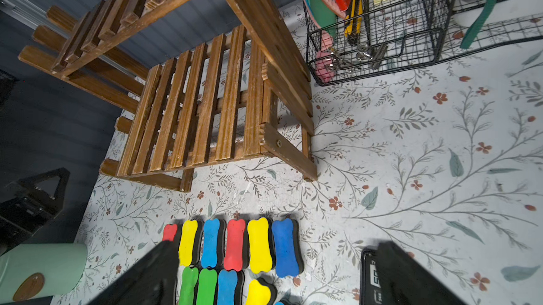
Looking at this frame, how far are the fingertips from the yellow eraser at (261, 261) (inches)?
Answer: 10.2 inches
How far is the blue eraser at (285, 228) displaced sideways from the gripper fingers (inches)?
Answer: right by 0.3 inches
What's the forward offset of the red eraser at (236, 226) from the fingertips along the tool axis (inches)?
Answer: 7.6 inches
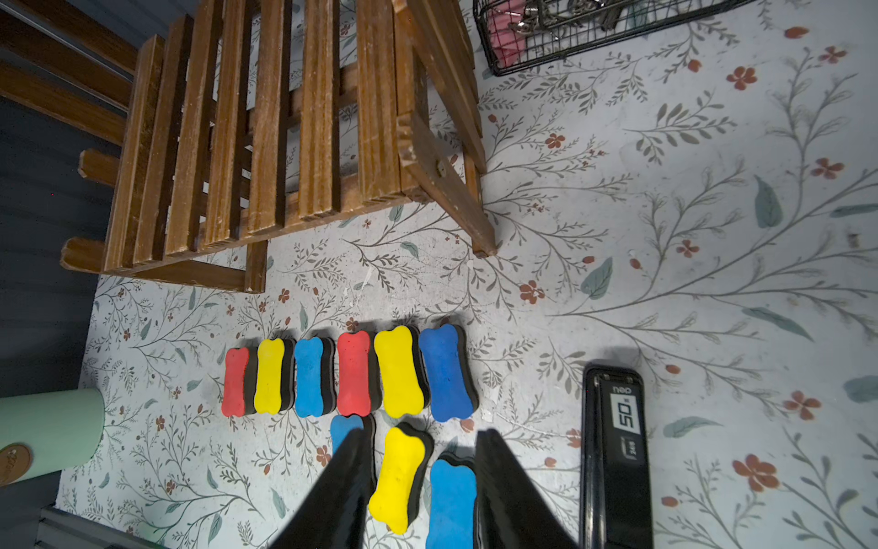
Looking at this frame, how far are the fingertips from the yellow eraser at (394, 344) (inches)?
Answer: 7.4 inches
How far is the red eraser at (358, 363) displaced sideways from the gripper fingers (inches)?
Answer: left by 2.6 inches
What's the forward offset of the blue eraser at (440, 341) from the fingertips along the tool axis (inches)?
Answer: 5.8 inches
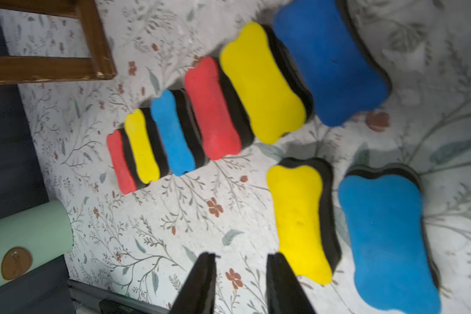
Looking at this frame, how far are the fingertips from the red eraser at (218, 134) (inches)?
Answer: 4.0 inches
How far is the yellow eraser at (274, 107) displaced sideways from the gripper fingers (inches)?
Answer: right by 0.7 inches
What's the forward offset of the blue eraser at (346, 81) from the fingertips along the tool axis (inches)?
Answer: 2.3 inches
